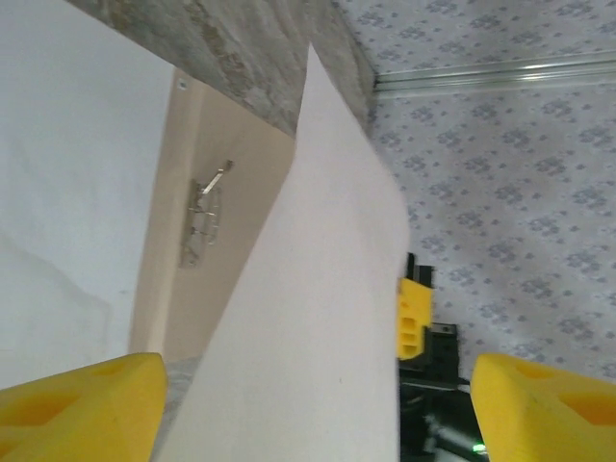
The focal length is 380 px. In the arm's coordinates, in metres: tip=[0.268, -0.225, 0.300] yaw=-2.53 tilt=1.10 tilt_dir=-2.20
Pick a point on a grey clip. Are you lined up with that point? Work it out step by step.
Grey clip: at (204, 219)
Where the gripper would land, going straight down: left of the image
Offset right in the image ≈ 0.244 m
Offset up in the image ≈ -0.005 m
Image right, in the arm's axes = (cos(yaw), sin(yaw)) = (cos(-2.53), sin(-2.53)) = (-0.819, -0.574)
Image up, in the arm's axes = (-sin(yaw), cos(yaw)) = (0.574, -0.819)
Move = offset right × image right + offset up × image up = 0.244 × (-0.819, -0.574) + (-0.005) × (0.574, -0.819) = (-0.203, -0.136) m
New position = tip + move = (0.268, -0.225) + (-0.203, -0.136) = (0.065, -0.361) m
Distance to move = √((-0.203)² + (-0.136)²) = 0.244 m
Lined up (within 0.02 m)? 0.244 ≥ 0.02, so no
